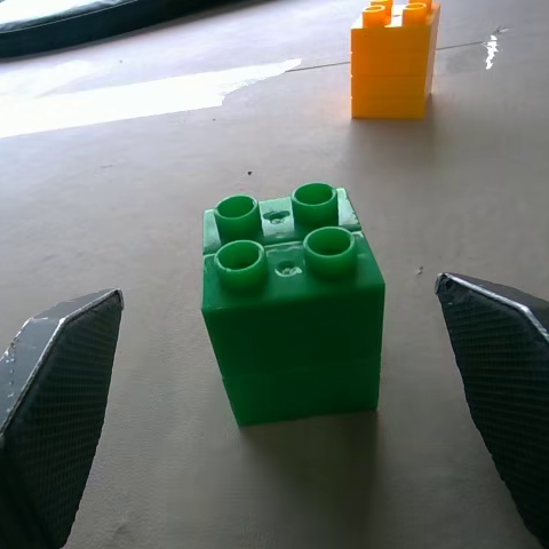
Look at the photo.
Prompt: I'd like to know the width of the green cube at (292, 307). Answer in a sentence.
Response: The span of the green cube at (292, 307) from edge to edge is 3.6 centimetres.

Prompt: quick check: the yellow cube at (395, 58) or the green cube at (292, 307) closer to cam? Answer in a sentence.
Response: Of the yellow cube at (395, 58) and the green cube at (292, 307), the one in front from the camera's view is the green cube.

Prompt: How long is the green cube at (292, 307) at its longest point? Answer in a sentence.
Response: Tip to tip, the green cube at (292, 307) measures about 5.3 centimetres.

